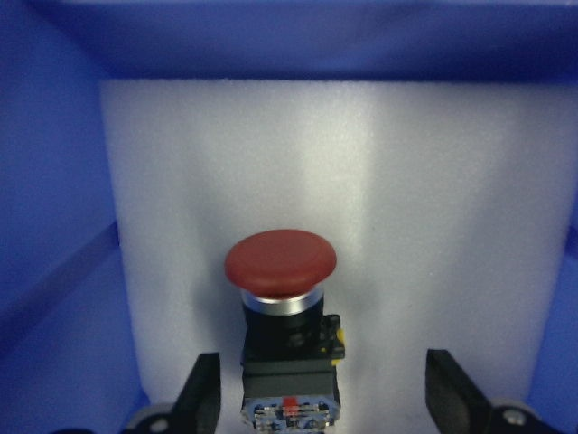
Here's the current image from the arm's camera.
Not the length, the width: how wide is the red-capped button at (275, 264)? Answer: ~4 cm
